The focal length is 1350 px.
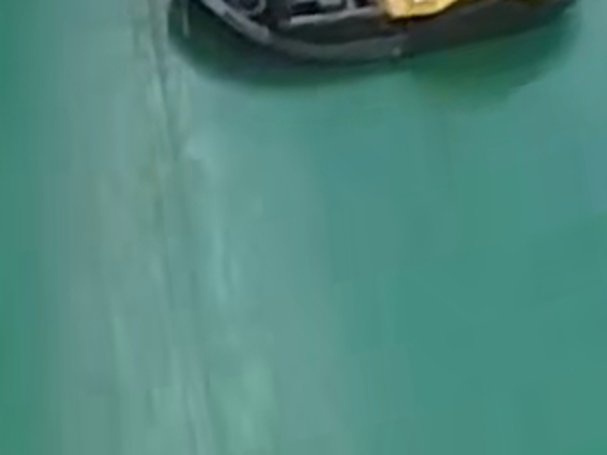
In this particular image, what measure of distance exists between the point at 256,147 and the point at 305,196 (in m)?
0.016

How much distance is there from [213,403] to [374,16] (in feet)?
0.313

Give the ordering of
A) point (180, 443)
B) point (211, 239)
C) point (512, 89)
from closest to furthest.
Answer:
point (180, 443)
point (211, 239)
point (512, 89)

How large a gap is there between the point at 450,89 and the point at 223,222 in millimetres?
62

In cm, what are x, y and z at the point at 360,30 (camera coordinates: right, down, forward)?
(1.2, -4.3, 29.0)

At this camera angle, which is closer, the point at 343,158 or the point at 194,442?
the point at 194,442

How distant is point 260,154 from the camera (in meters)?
0.278

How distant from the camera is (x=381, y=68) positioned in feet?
0.955

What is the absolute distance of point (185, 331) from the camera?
249 mm

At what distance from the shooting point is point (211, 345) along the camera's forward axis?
250mm

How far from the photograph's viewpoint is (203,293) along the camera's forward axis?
0.839 feet

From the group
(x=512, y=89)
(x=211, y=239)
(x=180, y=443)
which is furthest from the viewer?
(x=512, y=89)

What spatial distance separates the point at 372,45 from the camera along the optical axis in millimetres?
291

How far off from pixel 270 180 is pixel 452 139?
0.134ft

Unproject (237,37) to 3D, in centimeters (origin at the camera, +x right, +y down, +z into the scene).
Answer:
(-1.4, -4.1, 28.7)

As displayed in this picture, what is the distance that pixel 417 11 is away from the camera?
0.294m

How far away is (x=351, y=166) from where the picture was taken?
27.7cm

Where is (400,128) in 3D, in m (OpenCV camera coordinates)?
(0.021, -0.021, 0.285)

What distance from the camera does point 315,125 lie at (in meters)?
0.283

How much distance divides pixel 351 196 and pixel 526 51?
0.059 meters

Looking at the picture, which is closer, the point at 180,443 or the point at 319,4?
the point at 180,443

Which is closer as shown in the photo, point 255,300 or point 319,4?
point 255,300
